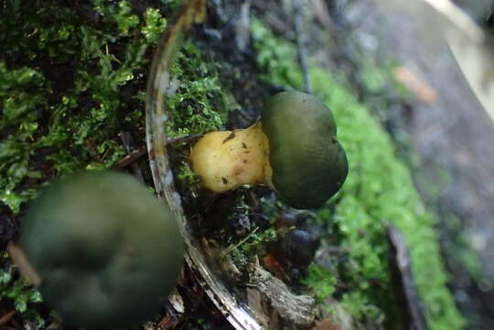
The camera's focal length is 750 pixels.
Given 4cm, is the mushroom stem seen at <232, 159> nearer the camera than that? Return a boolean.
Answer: False
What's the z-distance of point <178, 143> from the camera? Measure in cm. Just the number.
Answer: 10.5
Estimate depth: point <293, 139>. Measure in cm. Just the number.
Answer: 10.1
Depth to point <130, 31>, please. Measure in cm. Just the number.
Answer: 11.6
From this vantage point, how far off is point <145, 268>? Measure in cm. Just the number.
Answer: 8.6
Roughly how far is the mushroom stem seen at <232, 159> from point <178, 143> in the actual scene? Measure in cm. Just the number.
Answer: 0.8
